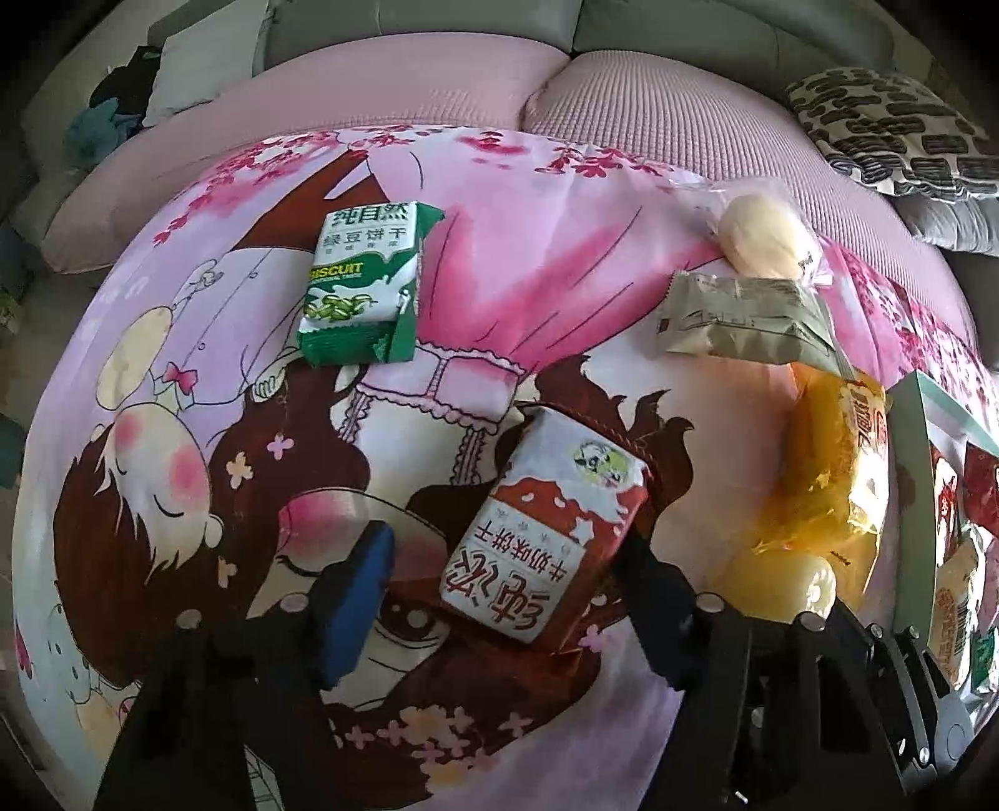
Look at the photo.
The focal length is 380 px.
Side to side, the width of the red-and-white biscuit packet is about four centimetres.
